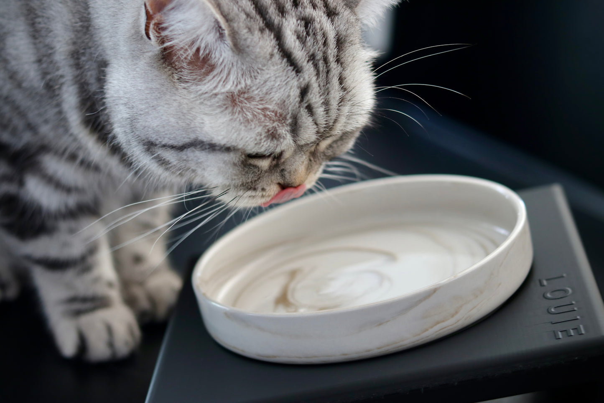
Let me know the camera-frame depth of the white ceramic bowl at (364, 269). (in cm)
38.1

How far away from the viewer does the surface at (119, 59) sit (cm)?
34.5

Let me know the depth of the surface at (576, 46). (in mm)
486

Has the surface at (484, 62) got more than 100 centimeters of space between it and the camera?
No.

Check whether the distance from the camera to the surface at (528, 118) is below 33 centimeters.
No.

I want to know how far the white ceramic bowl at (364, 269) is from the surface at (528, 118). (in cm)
21.8

